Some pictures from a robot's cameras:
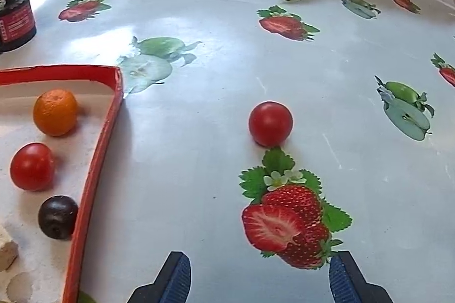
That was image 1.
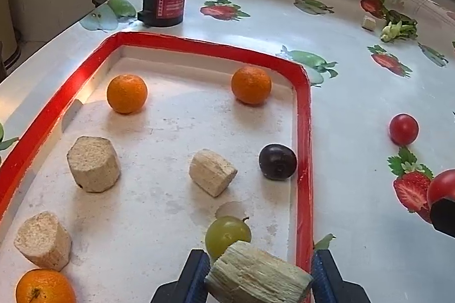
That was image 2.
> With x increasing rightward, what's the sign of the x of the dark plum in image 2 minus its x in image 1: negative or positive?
positive
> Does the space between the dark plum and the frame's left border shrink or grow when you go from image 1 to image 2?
grow
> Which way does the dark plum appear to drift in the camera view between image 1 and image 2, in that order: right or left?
right
